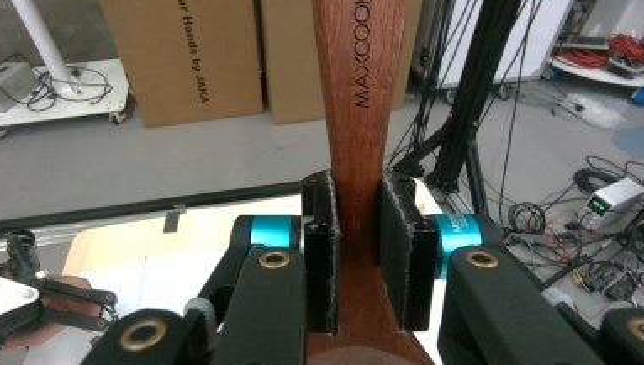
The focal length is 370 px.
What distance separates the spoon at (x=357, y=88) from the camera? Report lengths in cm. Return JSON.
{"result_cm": 8.5}
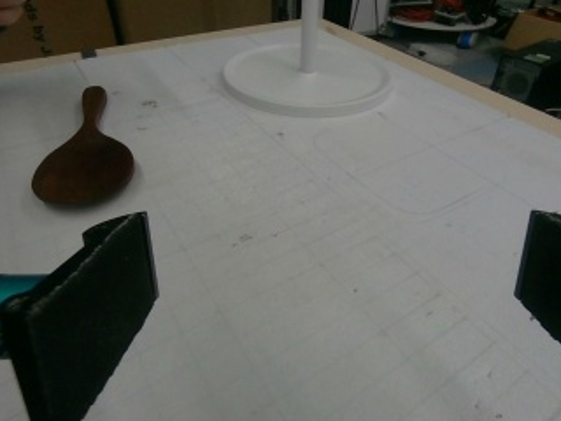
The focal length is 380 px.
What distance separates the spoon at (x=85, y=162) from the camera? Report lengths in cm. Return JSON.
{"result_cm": 31.3}
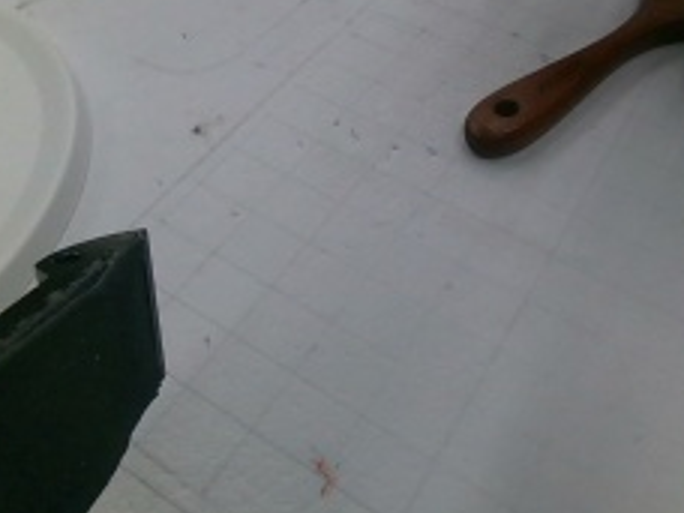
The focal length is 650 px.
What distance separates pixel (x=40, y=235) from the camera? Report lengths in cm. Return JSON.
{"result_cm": 21.4}
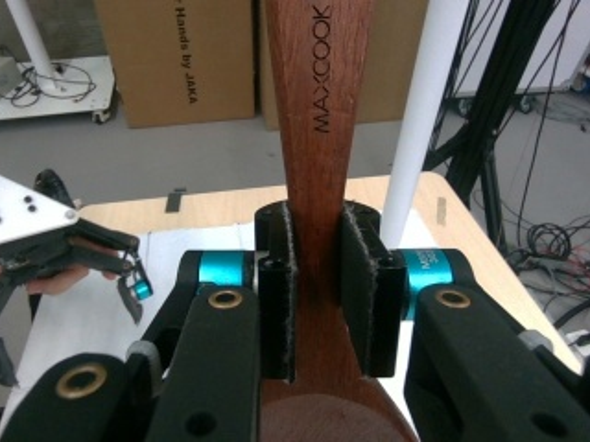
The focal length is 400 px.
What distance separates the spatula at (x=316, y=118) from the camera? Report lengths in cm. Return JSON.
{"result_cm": 8.5}
